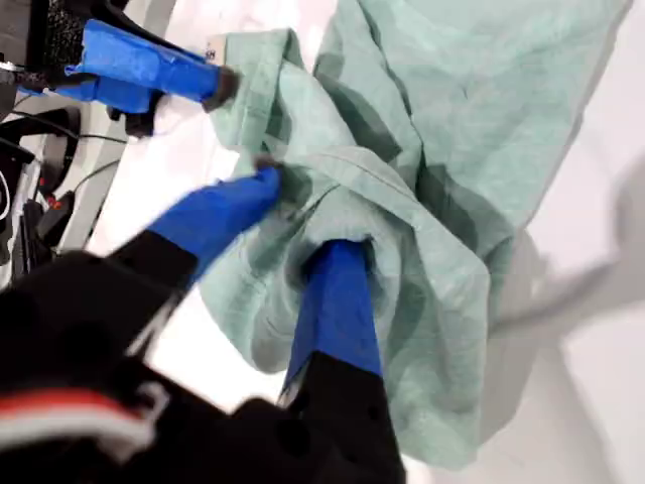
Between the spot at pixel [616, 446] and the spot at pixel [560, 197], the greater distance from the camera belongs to the spot at pixel [560, 197].
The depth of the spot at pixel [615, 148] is 176 mm.
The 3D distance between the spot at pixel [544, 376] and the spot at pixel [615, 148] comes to 85 mm.
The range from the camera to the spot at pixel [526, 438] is 181 mm.
